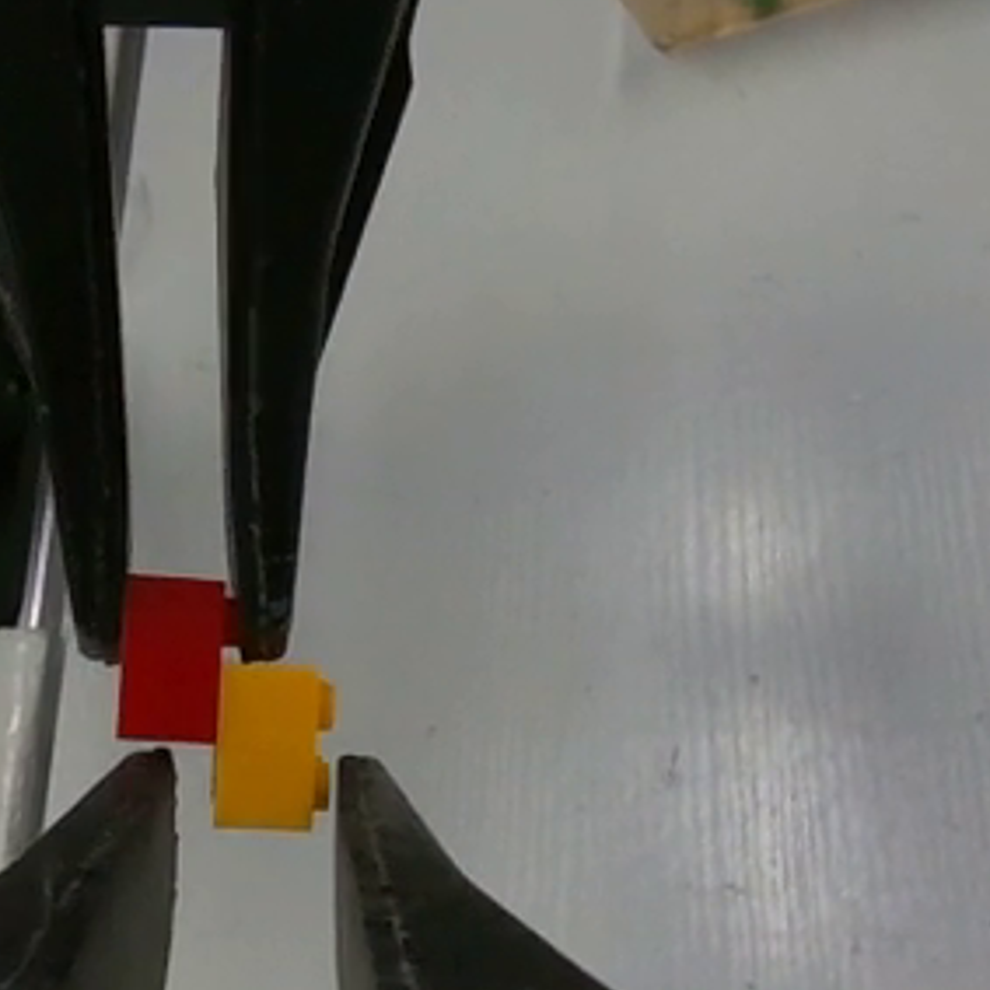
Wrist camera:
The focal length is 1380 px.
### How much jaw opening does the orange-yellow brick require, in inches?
0.4 inches

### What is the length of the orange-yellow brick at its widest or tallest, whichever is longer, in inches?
0.6 inches

